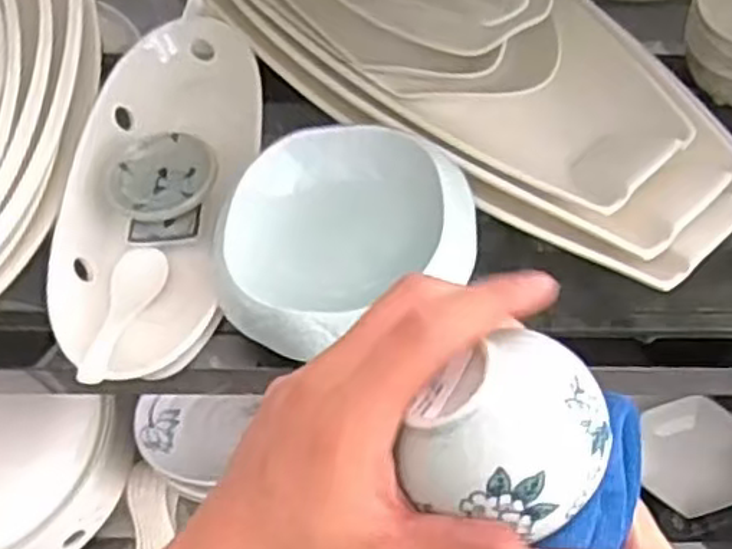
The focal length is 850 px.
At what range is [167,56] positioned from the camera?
2.622 feet

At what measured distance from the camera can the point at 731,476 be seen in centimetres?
86.0

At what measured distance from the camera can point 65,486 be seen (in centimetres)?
91.7

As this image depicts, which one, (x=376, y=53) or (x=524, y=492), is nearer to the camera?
(x=524, y=492)

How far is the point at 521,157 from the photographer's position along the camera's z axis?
2.250 feet

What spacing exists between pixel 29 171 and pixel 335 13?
265 millimetres

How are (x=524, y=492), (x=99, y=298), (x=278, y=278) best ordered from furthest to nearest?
(x=99, y=298)
(x=278, y=278)
(x=524, y=492)

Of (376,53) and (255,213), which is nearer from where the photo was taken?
(255,213)

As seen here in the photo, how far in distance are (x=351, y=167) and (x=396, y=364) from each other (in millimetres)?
356

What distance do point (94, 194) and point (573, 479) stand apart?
555mm

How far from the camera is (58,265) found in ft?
2.269

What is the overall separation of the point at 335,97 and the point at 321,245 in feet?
0.600

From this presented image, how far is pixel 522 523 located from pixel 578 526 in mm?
25

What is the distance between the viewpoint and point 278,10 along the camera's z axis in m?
0.750

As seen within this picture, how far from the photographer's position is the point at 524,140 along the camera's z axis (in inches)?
27.06

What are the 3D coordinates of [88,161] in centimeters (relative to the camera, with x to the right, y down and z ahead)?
(-21.5, -8.8, 74.2)

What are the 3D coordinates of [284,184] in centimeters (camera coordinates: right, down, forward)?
(-5.5, -6.3, 63.5)

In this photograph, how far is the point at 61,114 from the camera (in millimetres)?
710

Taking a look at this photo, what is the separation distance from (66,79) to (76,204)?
95 mm

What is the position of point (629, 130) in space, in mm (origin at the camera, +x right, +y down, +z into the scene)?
(210, -116, 664)

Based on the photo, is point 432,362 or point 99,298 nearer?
point 432,362

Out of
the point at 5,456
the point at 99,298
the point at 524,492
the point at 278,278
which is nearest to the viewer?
the point at 524,492

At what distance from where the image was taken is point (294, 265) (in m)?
0.616
